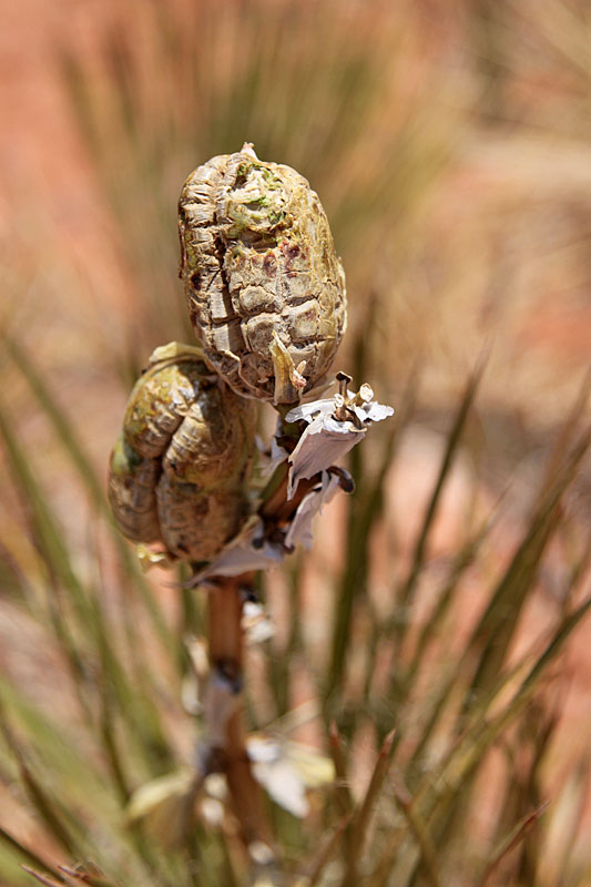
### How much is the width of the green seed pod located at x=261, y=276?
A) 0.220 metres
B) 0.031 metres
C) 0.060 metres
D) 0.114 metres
B

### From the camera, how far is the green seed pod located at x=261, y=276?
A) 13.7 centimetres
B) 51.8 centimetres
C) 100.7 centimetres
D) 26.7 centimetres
D

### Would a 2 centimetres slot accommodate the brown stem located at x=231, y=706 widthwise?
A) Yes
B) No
A

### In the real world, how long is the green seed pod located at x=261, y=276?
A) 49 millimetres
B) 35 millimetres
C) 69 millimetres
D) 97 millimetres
A

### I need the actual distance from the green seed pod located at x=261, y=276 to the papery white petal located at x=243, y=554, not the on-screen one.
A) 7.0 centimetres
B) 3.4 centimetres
A

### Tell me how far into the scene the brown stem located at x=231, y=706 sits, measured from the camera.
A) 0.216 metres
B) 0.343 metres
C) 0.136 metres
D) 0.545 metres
B

